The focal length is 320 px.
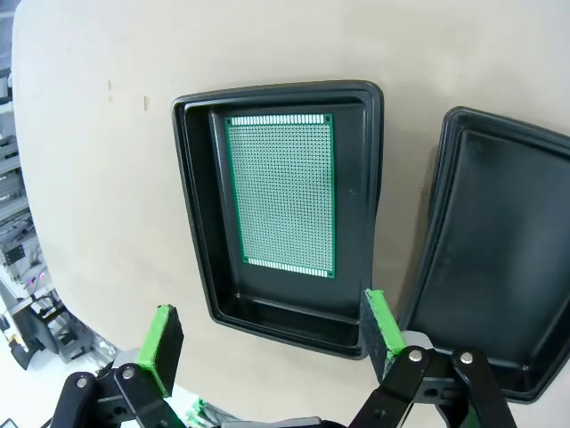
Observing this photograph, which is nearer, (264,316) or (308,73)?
(308,73)

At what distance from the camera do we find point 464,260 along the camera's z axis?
18.8 centimetres

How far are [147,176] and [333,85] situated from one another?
20.0cm

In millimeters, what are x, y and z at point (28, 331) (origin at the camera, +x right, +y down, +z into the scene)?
(-2229, 938, 2023)

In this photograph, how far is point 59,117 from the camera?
313 mm

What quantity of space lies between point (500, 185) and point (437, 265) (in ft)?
0.220

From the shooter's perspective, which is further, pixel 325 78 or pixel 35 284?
pixel 35 284

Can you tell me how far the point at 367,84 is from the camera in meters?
0.147

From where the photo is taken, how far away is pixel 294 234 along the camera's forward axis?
23.7 cm

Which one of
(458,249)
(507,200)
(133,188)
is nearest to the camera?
(507,200)

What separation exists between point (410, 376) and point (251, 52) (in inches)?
8.03

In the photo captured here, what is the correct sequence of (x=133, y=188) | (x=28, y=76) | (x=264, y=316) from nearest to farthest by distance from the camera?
(x=264, y=316)
(x=133, y=188)
(x=28, y=76)

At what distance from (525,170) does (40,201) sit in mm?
597

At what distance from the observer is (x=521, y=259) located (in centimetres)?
17.0

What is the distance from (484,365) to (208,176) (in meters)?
0.204

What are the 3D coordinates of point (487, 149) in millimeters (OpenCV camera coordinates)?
(116, -42, 157)

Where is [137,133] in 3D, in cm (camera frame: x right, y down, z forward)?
(-13.6, -8.1, 26.5)

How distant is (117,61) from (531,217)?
13.82 inches

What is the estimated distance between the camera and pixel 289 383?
1.024 feet

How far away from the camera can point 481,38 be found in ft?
0.445

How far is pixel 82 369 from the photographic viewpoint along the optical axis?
2.613 meters

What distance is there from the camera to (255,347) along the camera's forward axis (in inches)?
12.15
